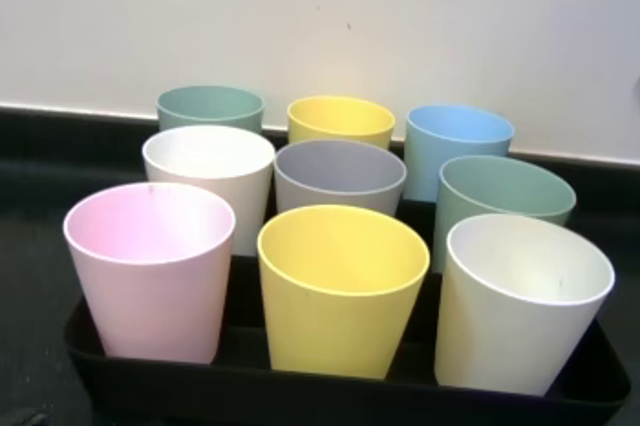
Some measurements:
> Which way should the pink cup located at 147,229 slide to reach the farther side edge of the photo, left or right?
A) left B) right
B
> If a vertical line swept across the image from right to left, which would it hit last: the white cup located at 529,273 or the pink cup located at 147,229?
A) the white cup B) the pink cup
B
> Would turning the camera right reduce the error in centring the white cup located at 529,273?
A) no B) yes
B
